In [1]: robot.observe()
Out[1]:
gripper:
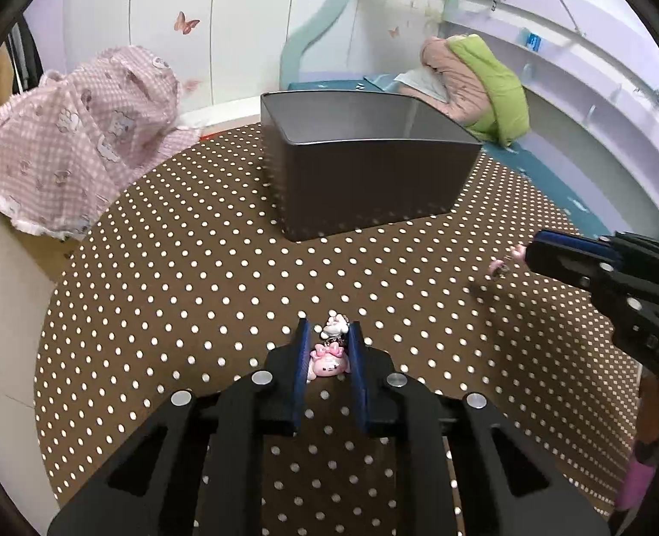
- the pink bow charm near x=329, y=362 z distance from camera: 11.8 centimeters.
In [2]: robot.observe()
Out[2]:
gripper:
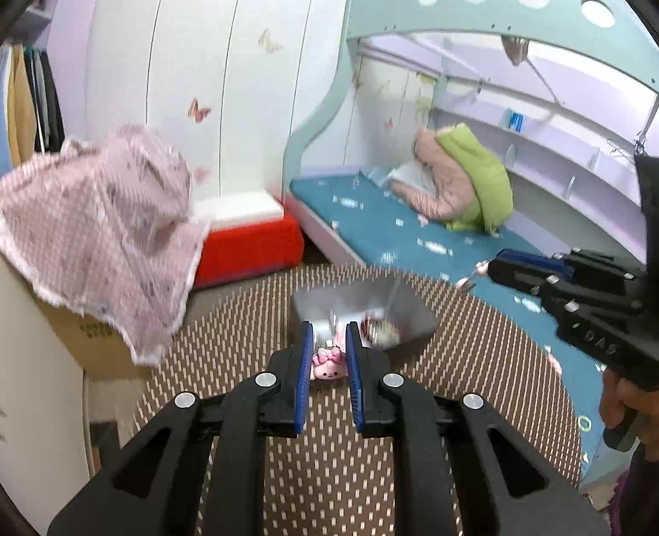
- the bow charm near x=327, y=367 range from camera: 12.0 centimeters.
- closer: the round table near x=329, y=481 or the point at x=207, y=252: The round table near x=329, y=481.
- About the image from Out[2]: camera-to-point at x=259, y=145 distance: 130.0 centimeters.
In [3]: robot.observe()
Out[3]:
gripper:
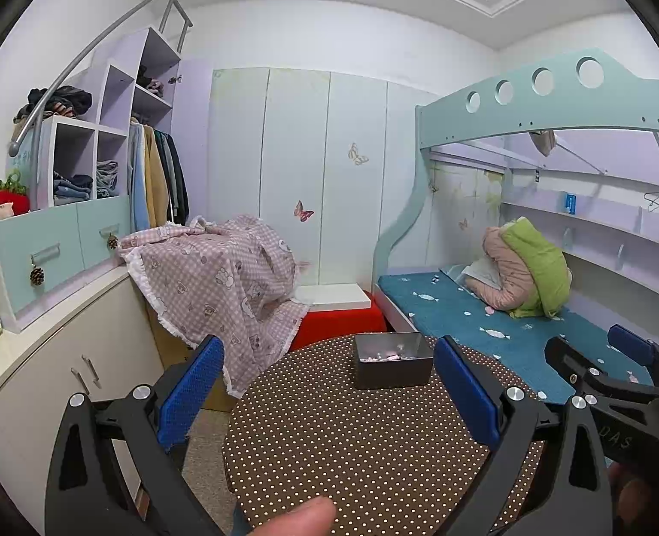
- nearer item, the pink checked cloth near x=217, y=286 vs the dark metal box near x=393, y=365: The dark metal box.
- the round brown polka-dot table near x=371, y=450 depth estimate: 31.3 centimeters.
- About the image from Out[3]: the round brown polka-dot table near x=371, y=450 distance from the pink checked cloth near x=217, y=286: 78.0 centimeters.
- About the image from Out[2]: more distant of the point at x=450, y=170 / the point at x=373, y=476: The point at x=450, y=170.
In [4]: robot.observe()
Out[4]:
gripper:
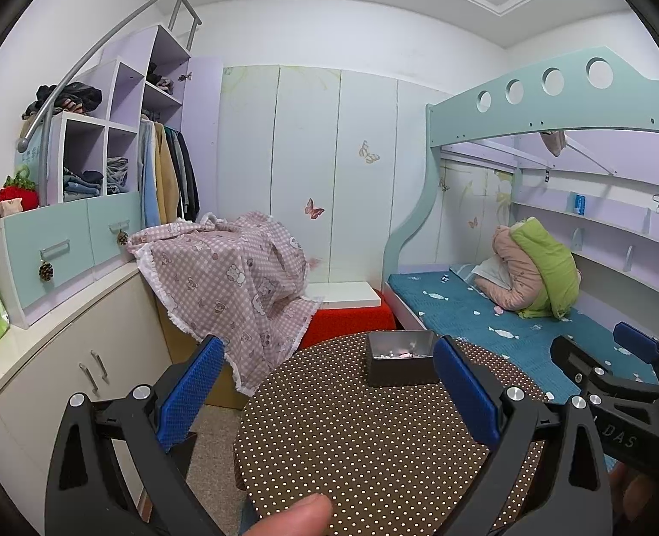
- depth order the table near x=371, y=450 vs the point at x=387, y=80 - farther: The point at x=387, y=80.
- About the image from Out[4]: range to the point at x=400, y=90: 145.1 centimeters.
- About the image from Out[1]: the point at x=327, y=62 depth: 117.2 centimeters.
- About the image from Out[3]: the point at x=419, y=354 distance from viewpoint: 51.6 centimeters.
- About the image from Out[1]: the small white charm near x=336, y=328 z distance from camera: 12.7 centimeters.
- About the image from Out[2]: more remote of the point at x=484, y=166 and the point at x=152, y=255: The point at x=484, y=166.
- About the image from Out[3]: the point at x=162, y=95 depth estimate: 113.0 centimeters.
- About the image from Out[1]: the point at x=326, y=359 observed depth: 11.9 centimeters.
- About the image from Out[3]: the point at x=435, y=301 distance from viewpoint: 145.8 centimeters.
